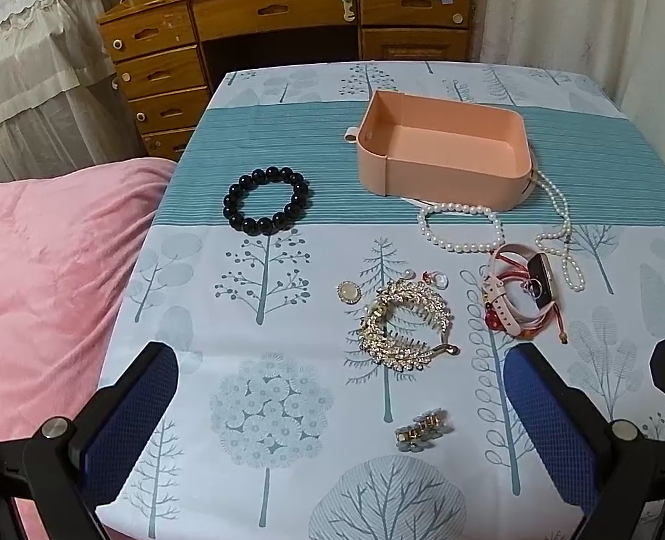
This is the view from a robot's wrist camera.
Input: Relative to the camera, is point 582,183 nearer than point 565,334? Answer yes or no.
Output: no
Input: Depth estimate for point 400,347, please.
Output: roughly 28.1 centimetres
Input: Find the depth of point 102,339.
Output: roughly 47.3 centimetres
